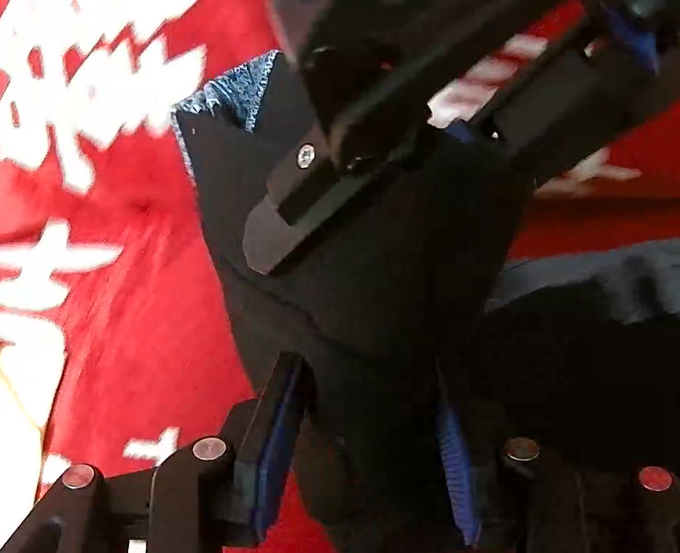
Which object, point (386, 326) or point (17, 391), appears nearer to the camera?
point (386, 326)

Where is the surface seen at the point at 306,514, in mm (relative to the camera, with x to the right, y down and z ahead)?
(-20, 133, 225)

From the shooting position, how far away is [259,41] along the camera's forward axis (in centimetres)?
24.5

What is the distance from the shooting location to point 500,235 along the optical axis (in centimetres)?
10.5

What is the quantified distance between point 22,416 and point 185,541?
0.960ft

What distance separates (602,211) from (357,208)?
302 millimetres

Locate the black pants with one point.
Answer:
(388, 304)

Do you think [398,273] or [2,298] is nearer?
[398,273]

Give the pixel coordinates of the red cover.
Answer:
(135, 217)

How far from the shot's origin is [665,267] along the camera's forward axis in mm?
246

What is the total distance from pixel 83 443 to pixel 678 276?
0.413 m

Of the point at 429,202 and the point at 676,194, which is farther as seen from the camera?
the point at 676,194

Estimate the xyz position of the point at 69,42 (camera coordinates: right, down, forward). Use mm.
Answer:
(-191, -157, 237)

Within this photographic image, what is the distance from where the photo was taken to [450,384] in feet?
0.328

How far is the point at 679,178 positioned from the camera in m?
0.280

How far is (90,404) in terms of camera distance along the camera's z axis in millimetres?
268

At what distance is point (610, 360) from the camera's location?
9.15 inches

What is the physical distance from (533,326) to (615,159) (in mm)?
145

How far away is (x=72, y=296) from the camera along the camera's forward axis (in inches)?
13.10
